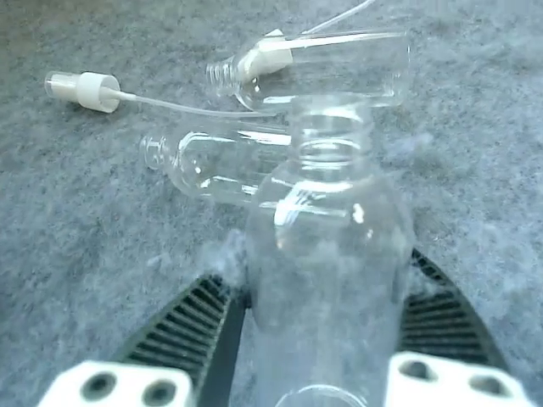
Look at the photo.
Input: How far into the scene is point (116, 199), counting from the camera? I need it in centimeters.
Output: Around 21.5 cm.
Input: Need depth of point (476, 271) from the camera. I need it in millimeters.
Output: Roughly 173 mm.
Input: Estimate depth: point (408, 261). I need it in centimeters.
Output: About 10.9 cm from the camera.
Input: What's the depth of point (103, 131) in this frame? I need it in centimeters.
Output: Roughly 24.1 cm from the viewpoint.
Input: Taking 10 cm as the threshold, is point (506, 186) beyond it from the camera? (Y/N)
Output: Y
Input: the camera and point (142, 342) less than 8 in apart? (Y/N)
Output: Y
